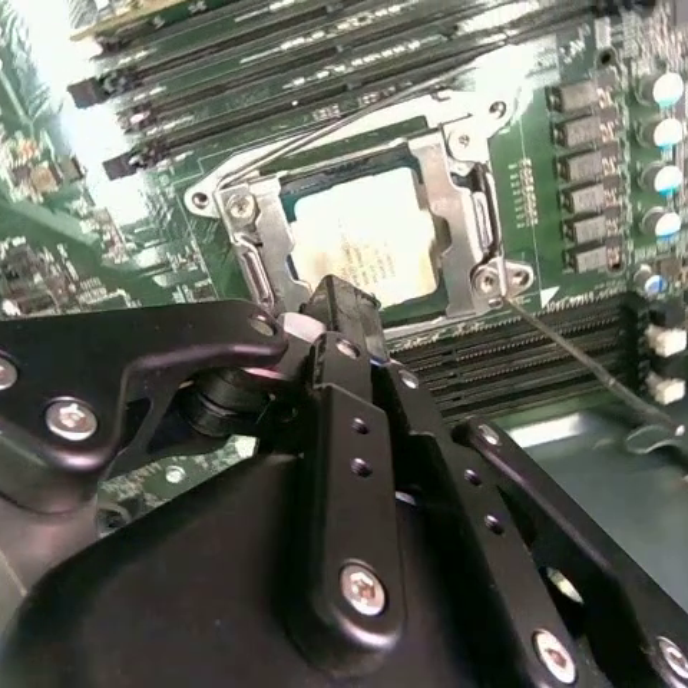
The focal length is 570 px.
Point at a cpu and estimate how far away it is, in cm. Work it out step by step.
Position in the image: (369, 237)
Edge pixels: (294, 262), (433, 227)
Apparent span = √((433 − 294)² + (262 − 227)²) = 143 px
Actual span ≈ 4.5 cm
Depth = focal length × actual span ÷ apparent span = 570 × 4.5 ÷ 143 = 17.9 cm
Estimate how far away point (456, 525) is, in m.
0.083
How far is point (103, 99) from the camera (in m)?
0.157
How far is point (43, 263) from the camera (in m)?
0.193
